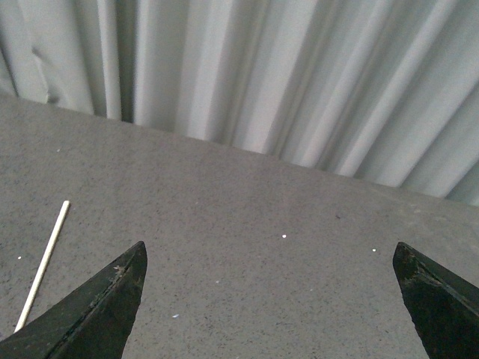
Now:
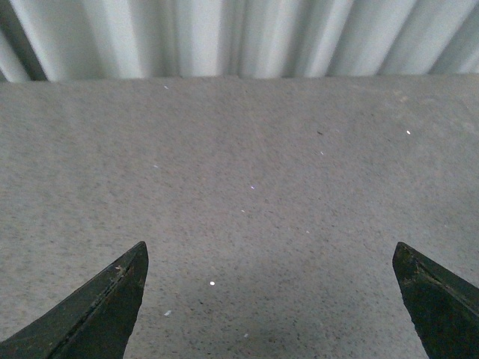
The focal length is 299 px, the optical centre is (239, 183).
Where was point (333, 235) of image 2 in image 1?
[333, 299]
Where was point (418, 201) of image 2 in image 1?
hidden
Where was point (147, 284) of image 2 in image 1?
[165, 287]
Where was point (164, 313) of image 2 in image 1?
[172, 315]
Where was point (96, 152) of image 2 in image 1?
[154, 180]
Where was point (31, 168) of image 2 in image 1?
[103, 177]
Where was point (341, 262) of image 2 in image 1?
[337, 324]
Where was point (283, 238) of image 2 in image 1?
[288, 288]
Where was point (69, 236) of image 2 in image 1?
[115, 232]
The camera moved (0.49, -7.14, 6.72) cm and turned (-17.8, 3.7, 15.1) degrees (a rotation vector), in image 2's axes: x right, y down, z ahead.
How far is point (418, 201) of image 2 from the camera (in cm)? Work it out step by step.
In image 1: hidden, so can't triangulate
Depth ≈ 41.7 cm
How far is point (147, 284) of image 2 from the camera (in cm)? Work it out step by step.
In image 1: (165, 287)
Lens distortion: small
With the camera's turn undone = (165, 287) rotated by (17.8, -3.7, -15.1) degrees = (166, 209)
Shift in y = 209 - 284 = -75 px
Pixels from centre = 209 - 183 = 26 px
Depth = (focal length · move down - pixels from centre · move ahead) / shift = (299 · (-7.14) - 26 · 6.72) / (-75) = (-2134.86 - 174.72) / (-75) = -2309.58 / (-75) = 30.8 cm
